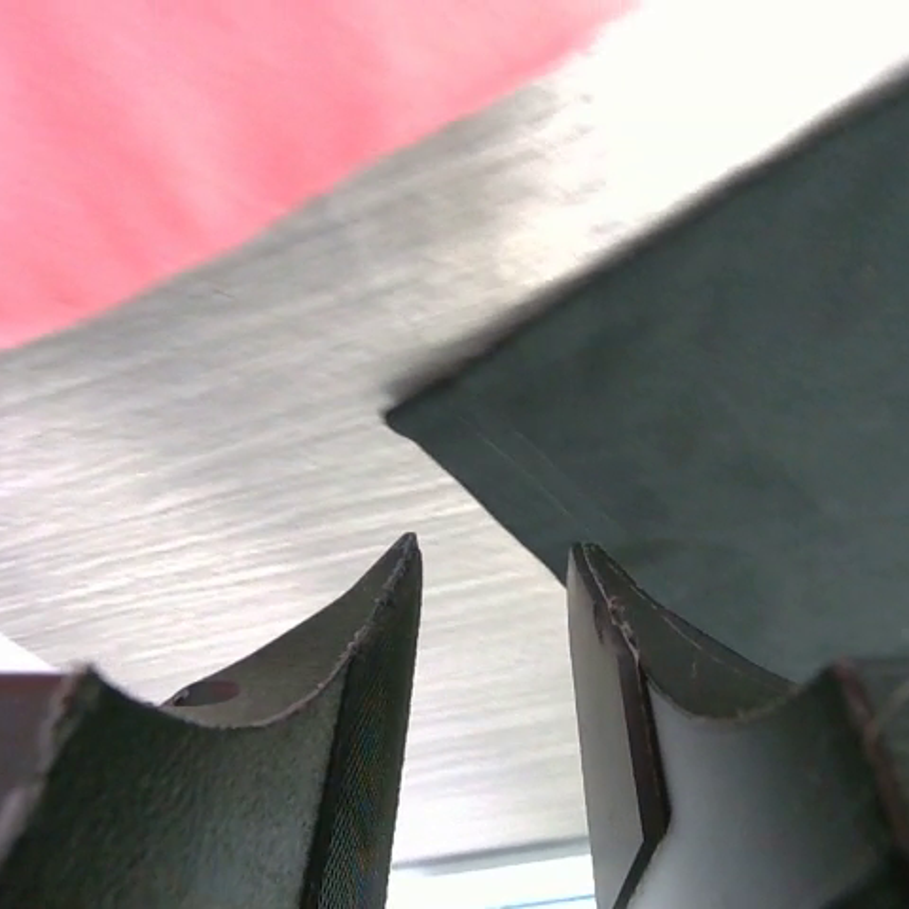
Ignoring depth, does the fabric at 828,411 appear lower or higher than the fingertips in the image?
higher
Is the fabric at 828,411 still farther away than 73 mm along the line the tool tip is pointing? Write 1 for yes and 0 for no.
0
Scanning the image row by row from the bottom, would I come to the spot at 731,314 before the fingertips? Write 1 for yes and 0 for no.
0
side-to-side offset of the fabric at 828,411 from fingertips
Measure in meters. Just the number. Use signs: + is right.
+0.081
